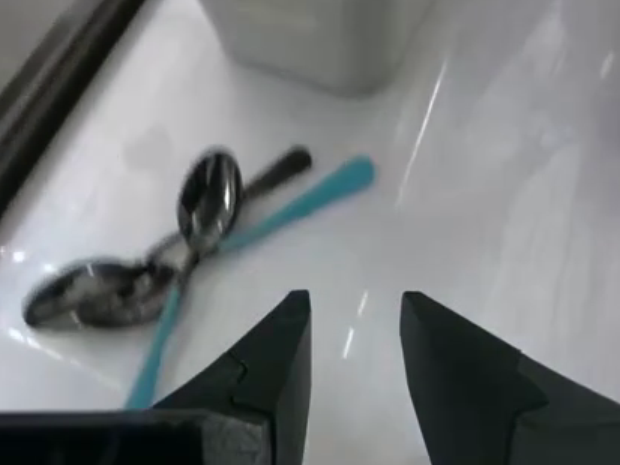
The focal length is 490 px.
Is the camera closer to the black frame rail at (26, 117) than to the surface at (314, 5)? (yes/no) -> no
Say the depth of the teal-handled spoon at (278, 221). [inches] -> 10.5 inches or so.
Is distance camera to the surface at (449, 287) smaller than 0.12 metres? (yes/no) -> no
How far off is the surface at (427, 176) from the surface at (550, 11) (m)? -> My estimate is 0.149 metres.
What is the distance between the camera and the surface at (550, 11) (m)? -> The surface at (550, 11) sits about 0.309 metres away.
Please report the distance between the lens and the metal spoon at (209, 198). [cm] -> About 25.6 centimetres from the camera.
